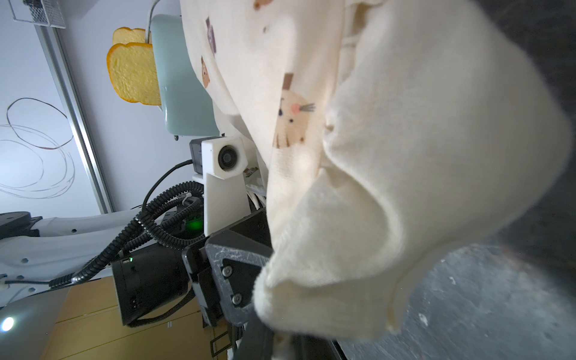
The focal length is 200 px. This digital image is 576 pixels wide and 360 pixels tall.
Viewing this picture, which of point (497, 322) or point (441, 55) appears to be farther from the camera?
point (497, 322)

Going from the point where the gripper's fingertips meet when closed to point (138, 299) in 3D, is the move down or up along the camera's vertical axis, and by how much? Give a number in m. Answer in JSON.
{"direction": "down", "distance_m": 0.045}

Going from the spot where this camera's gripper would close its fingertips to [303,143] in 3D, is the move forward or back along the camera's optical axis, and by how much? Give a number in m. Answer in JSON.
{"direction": "back", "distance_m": 0.031}

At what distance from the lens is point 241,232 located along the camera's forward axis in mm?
139

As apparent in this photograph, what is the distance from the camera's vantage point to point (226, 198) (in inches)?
5.63

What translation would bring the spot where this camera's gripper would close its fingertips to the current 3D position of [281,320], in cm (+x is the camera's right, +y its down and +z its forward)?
(-0.1, -1.0, -3.3)

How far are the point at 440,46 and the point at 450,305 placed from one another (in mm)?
131

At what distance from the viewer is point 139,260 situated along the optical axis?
0.17 metres

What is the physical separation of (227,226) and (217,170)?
3.7cm

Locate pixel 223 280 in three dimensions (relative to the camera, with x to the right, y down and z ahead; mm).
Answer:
(-38, 60, 129)

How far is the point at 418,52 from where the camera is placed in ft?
0.16

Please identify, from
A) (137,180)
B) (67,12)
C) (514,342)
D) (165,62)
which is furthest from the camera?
(137,180)

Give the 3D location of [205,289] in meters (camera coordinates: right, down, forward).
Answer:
(-0.054, 0.072, 0.140)

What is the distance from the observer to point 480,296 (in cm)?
10.2

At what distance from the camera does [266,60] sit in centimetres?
7.2

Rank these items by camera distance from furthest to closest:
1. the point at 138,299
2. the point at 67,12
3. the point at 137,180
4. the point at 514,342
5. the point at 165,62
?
the point at 137,180 > the point at 67,12 > the point at 165,62 > the point at 138,299 > the point at 514,342

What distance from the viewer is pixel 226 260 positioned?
0.423ft

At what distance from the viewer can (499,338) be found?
0.10 meters

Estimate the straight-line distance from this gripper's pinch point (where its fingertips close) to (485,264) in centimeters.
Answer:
9.9

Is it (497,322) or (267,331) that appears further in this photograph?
(497,322)

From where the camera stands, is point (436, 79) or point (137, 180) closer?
point (436, 79)

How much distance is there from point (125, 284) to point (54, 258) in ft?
0.41

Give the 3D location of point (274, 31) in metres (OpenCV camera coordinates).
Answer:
(-0.003, -0.047, 0.068)

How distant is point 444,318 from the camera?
118 mm

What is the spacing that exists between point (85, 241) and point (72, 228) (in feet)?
0.07

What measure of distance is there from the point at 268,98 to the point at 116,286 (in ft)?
0.63
